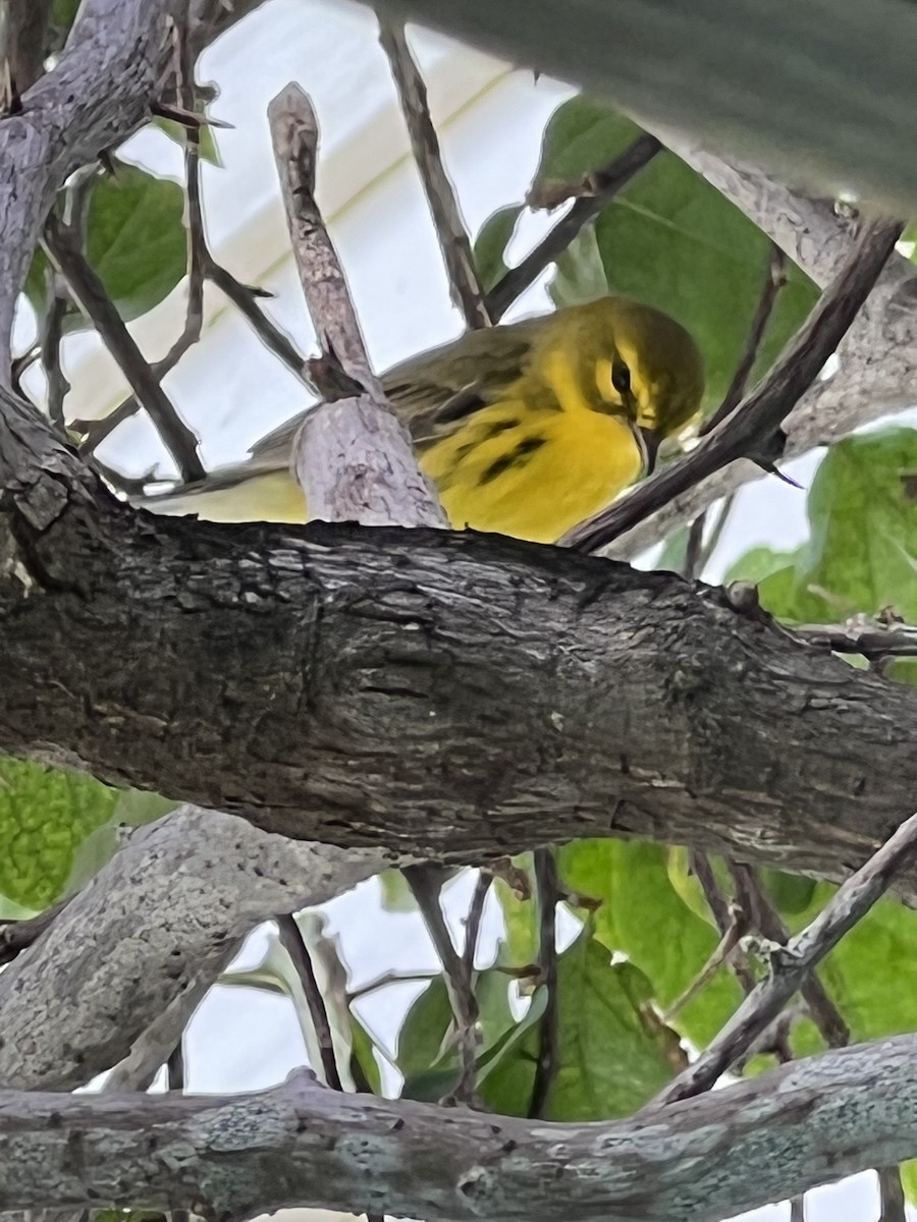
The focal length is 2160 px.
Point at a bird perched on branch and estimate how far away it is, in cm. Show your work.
Location: (508, 424)
Endpoints: (142, 502), (699, 371)
Apparent size = sqrt((699 - 142)^2 + (502 - 371)^2) = 572 px
Actual size: about 11.7 cm
Distance from the camera = focal length * actual size / apparent size = 2160 * 11.7 / 572 = 44.2 cm
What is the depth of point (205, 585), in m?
0.25
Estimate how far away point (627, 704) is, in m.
0.26
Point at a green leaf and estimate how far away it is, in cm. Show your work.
Location: (670, 245)
Endpoints: (548, 123), (777, 350)
Apparent size = sqrt((777 - 548)^2 + (350 - 123)^2) = 322 px
Actual size: about 5.5 cm
Distance from the camera = focal length * actual size / apparent size = 2160 * 5.5 / 322 = 36.9 cm
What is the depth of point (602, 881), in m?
0.35
